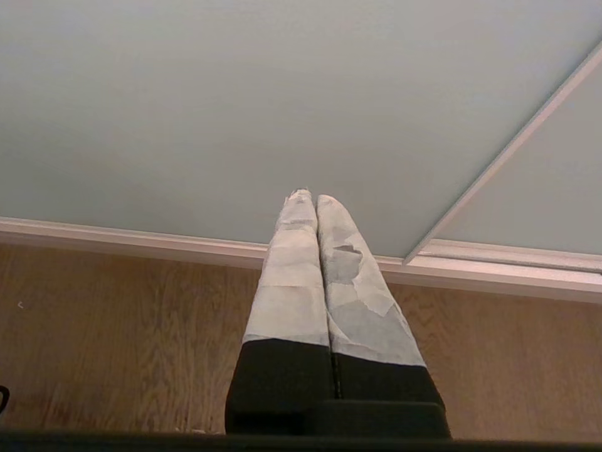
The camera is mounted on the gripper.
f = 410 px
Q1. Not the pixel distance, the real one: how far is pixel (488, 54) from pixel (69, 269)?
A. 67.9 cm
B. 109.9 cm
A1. A

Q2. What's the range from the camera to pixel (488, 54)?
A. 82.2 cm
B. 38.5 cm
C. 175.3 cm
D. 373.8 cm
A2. B

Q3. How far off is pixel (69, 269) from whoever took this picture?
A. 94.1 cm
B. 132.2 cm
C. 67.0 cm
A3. C

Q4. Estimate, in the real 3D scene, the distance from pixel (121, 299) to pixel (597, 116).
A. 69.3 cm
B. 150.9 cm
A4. A

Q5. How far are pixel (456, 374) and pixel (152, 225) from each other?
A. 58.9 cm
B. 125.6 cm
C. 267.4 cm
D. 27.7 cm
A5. A

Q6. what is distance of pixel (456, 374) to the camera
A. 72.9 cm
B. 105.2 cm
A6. A

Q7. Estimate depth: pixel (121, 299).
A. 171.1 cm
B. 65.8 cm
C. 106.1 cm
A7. B

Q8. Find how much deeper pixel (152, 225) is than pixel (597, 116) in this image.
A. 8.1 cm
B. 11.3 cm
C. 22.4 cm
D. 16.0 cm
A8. C

